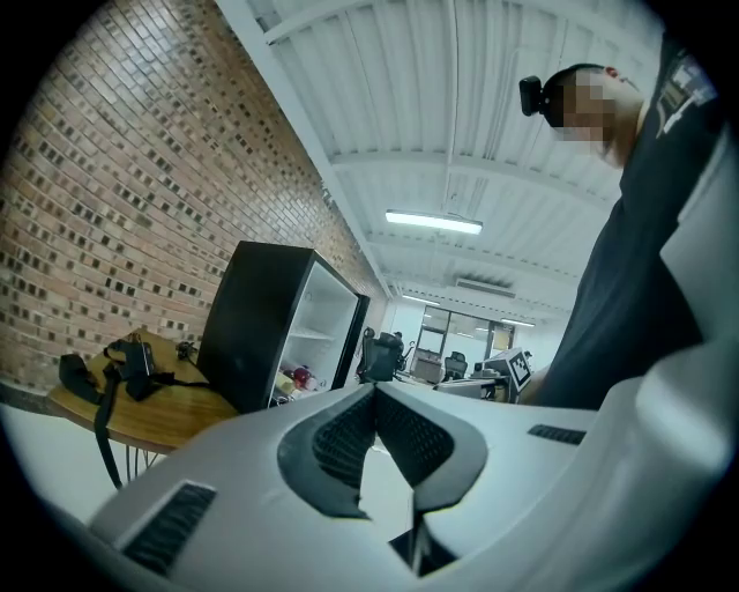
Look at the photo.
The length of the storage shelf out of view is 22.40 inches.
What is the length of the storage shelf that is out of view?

22.40 inches

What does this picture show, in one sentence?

It shows a gripper's view of an office-like room with an open mini fridge by a brick wall and a person standing on the right.

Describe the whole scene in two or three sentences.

A wide, round camera view looks past pale gripper parts with dark textured pads into an office-like room. An open black mini fridge stands beside a wooden table along a brick wall, with chairs and desks further back. A person in a dark shirt with a device on their head stands on the right, under a white ceiling.

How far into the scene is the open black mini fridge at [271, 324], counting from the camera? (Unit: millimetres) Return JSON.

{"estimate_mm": 413}

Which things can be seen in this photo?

A brick wall, an open black mini fridge, a wooden table with black straps on it, office chairs, ceiling lights, a person and a gripper.

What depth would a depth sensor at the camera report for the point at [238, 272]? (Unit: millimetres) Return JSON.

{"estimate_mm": 497}

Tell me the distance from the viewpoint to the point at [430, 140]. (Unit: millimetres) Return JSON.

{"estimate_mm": 1449}

